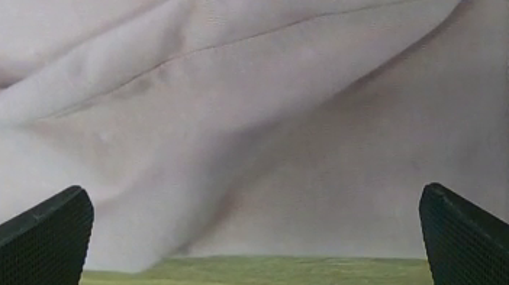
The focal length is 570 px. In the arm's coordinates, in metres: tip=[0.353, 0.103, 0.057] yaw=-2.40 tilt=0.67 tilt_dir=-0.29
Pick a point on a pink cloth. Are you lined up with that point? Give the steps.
Pink cloth: at (250, 6)
Where the gripper would land if it went straight down: (304, 144)
Error right in the image: about -0.018 m
Error up in the image: about 0.044 m
Image right, in the arm's axes = (cos(yaw), sin(yaw)) = (cos(-2.40), sin(-2.40)) = (-0.737, -0.675)
Image up, in the arm's axes = (-sin(yaw), cos(yaw)) = (0.675, -0.737)
Move = error right * image right + error up * image up = -0.018 * (-0.737, -0.675) + 0.044 * (0.675, -0.737) = (0.043, -0.020) m
Goal = tip + move = (0.353, 0.103) + (0.043, -0.020) = (0.396, 0.083) m
Distance to move = sqrt(0.043^2 + (-0.020)^2) = 0.047 m
Lined up (within 0.02 m)? 0.047 >= 0.02, so no
